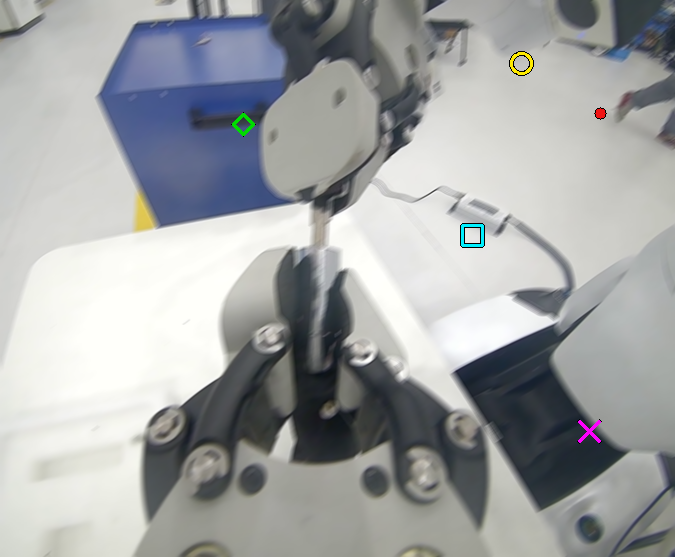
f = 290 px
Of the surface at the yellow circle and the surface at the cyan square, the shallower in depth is the surface at the cyan square.
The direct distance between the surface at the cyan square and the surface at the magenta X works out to 1.113m.
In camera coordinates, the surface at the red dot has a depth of 2.925m.
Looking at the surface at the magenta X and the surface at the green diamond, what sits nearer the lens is the surface at the green diamond.
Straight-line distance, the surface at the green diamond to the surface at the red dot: 4.009m.
